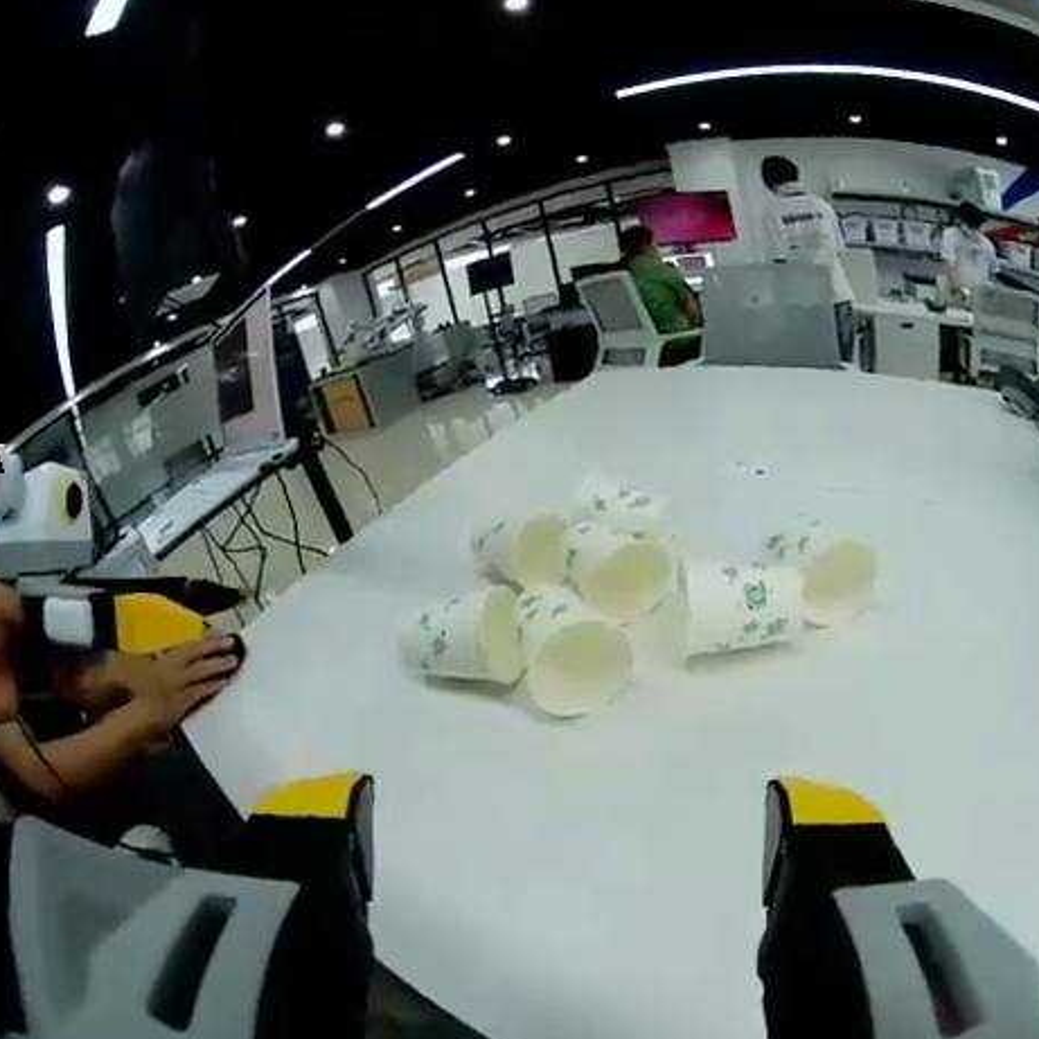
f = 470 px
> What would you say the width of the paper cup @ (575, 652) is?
About 68 mm across.
